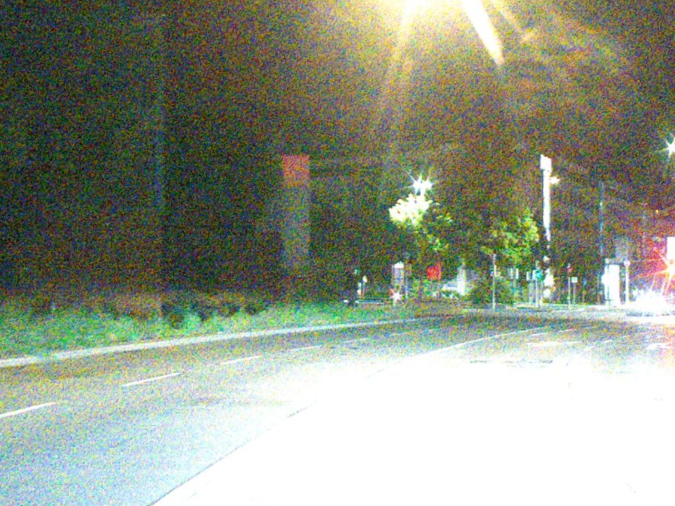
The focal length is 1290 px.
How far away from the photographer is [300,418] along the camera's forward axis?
50.4 feet

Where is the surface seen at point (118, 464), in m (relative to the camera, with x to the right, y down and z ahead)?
(-1.89, 1.74, 11.20)

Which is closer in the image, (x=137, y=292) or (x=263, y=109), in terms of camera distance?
(x=137, y=292)

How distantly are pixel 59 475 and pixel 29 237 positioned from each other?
3168 cm

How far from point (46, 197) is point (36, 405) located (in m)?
22.7

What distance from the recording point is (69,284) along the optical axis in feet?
155

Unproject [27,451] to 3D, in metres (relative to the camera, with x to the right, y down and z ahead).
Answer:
(-2.83, 1.73, 11.90)

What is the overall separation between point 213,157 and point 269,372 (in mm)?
35094

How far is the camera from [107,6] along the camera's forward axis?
35.4 metres

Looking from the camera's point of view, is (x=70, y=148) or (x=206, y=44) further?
(x=206, y=44)

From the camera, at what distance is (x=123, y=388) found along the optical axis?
1914cm

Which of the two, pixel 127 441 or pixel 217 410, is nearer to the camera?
pixel 127 441

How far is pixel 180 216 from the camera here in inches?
2193

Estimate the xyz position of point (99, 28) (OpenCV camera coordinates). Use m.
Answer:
(-6.37, -5.72, 35.03)

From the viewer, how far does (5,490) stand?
9856 mm

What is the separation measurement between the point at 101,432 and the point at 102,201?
35455 mm

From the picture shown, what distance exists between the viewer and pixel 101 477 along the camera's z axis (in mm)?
10436

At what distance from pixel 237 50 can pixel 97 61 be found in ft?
64.2

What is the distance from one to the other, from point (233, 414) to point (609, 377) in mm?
9969

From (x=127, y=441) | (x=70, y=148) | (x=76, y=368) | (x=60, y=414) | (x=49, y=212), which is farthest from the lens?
(x=49, y=212)

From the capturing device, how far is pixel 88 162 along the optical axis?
129 feet

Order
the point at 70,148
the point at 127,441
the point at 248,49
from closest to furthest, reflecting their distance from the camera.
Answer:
1. the point at 127,441
2. the point at 70,148
3. the point at 248,49

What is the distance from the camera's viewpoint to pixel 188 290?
2359 inches
